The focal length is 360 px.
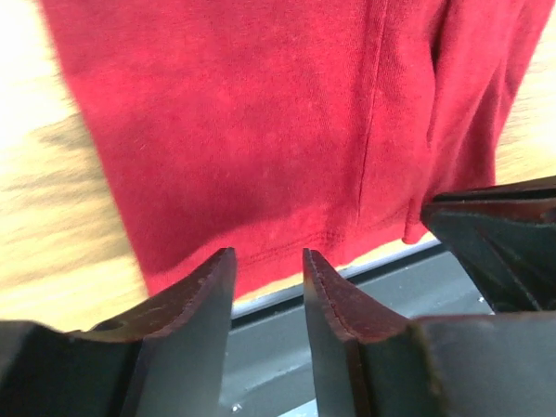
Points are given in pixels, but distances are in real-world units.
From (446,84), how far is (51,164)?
0.539 feet

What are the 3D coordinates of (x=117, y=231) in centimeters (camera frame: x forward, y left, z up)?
(14.4, 6.4, -0.9)

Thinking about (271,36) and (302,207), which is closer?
(271,36)

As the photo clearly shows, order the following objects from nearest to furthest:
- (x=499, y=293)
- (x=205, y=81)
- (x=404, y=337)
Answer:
(x=404, y=337) < (x=205, y=81) < (x=499, y=293)

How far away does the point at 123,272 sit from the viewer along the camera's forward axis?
0.156m

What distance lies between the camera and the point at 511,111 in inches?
8.30

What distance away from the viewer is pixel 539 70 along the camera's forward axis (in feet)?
0.660

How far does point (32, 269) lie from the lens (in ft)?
0.451

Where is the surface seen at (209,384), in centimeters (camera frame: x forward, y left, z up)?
(9.9, 1.9, -4.9)

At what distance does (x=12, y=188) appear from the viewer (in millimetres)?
119

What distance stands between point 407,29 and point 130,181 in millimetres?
121

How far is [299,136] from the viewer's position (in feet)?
0.501

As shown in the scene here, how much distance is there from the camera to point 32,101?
10.9 cm

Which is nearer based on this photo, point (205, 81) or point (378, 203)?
point (205, 81)

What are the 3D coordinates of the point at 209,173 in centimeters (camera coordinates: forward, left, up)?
(14.4, 2.7, 1.4)

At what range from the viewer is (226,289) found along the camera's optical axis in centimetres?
12.7

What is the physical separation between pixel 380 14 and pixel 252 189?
8.4 centimetres

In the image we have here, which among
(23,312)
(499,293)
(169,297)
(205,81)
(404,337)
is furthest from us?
(499,293)

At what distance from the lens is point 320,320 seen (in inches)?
3.53

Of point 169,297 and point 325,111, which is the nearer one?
point 169,297

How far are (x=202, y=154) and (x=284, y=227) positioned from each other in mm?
57

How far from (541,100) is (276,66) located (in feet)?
0.601

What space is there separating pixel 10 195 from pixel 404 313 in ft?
0.880
